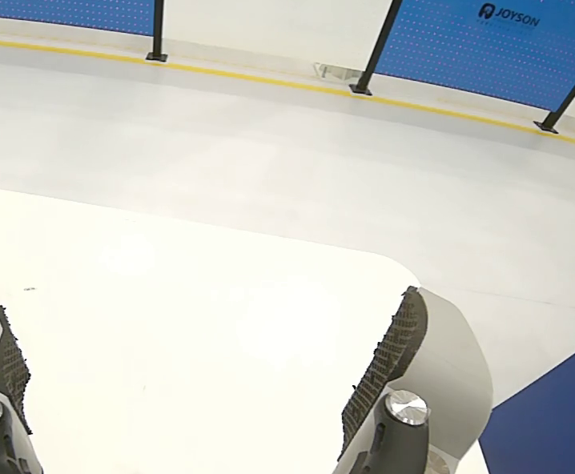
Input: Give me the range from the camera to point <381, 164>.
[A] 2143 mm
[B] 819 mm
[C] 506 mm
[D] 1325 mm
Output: A
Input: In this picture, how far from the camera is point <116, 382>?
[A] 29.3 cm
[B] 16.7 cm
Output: A
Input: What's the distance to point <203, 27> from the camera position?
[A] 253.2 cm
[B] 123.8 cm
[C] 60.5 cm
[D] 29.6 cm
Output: A
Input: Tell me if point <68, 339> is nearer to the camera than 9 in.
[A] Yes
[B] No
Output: B
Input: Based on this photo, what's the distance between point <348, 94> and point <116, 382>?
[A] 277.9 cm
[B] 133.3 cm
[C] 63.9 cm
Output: A
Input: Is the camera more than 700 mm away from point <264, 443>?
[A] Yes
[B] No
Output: B
